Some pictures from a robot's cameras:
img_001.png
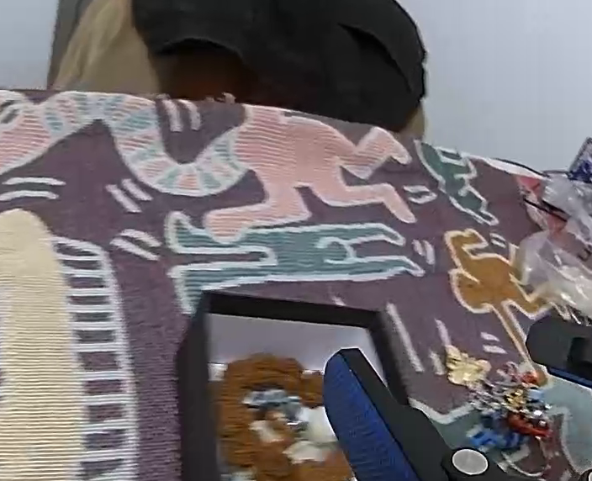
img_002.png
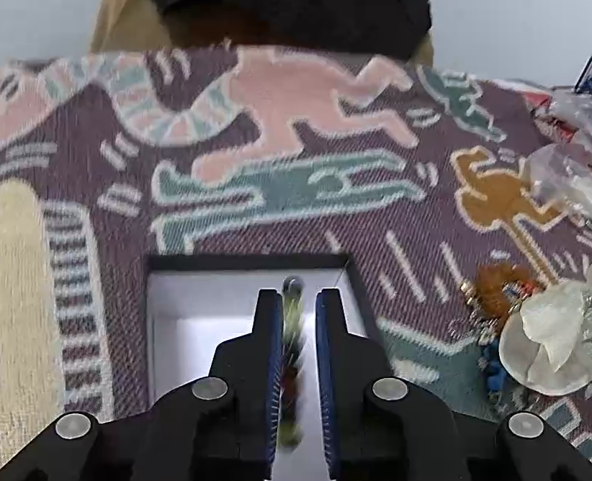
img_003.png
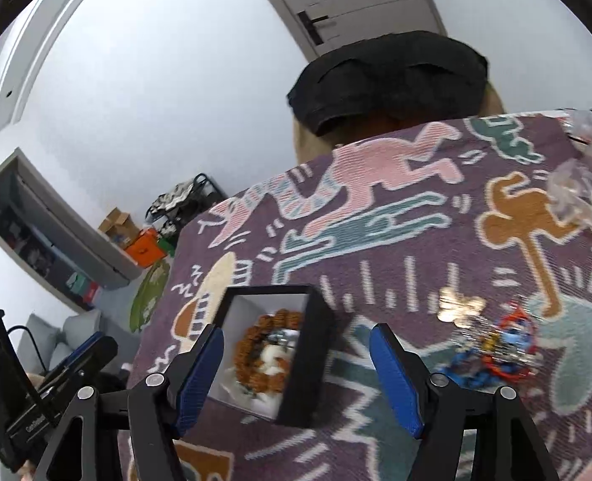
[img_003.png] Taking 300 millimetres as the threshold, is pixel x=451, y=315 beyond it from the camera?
nope
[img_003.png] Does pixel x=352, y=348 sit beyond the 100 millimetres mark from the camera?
yep
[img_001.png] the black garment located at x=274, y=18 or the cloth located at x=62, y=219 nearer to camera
the cloth
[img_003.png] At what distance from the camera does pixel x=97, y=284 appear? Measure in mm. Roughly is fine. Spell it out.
two thousand six hundred two millimetres
